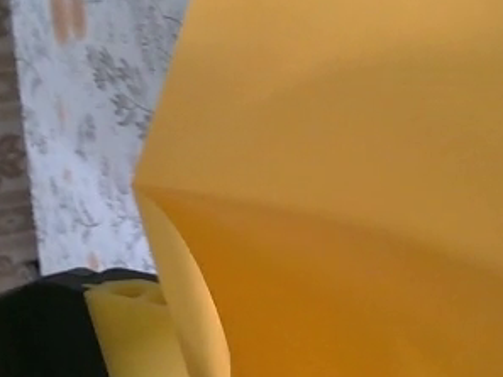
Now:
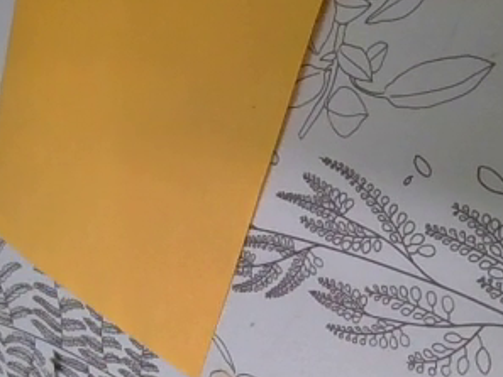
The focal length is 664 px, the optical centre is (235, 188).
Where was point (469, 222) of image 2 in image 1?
out of view
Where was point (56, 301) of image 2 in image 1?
hidden
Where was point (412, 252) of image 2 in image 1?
out of view
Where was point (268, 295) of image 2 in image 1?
out of view
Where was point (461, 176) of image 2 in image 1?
out of view
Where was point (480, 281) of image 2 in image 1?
out of view
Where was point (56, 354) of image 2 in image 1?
out of view
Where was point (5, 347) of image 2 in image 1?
out of view
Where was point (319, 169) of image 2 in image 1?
out of view
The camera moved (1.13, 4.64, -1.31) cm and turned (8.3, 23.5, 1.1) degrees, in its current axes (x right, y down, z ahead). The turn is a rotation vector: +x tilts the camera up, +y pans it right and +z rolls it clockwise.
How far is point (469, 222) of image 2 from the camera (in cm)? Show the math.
Same point in image 1: out of view, so can't triangulate
Estimated depth ≈ 11.9 cm
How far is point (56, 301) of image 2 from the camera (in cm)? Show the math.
Same point in image 1: hidden, so can't triangulate
Estimated depth ≈ 19.7 cm
